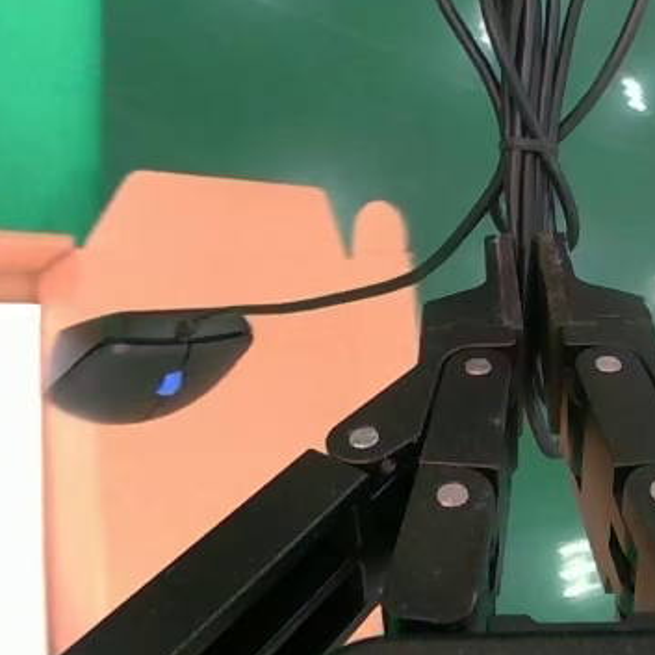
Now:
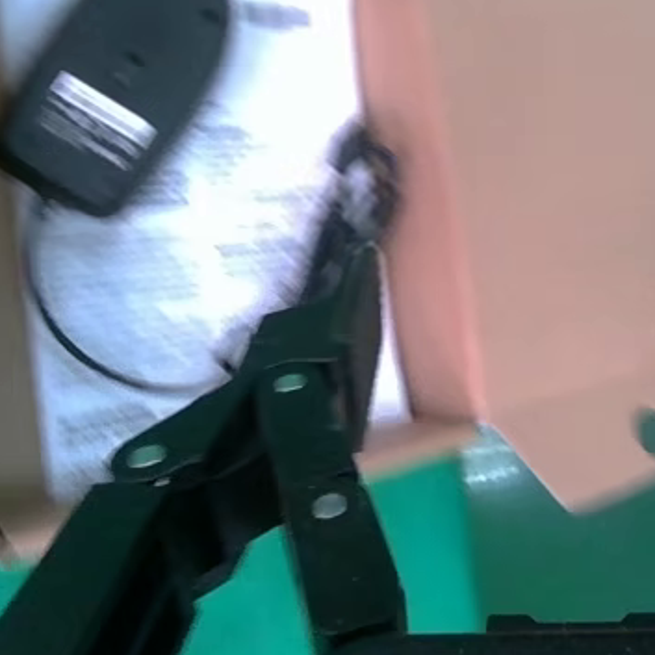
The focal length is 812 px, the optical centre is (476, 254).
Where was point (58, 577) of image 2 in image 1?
on the gripper
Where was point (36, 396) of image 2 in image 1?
out of view
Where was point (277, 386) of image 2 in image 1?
on the gripper
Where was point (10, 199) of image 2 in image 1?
out of view
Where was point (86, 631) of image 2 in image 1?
on the gripper
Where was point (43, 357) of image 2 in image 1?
out of view
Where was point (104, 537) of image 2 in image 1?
on the gripper
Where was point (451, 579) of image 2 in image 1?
out of view
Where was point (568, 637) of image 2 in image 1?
on the gripper
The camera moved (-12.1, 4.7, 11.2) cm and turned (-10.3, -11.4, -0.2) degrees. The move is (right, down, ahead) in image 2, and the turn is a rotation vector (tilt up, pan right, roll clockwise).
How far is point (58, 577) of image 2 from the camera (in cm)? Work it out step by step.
Same point in image 1: it moves with the camera, so can't triangulate
Depth by eye ≈ 8.2 cm
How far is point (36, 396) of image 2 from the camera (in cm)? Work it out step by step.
Same point in image 1: out of view, so can't triangulate
Depth by eye ≈ 27.0 cm
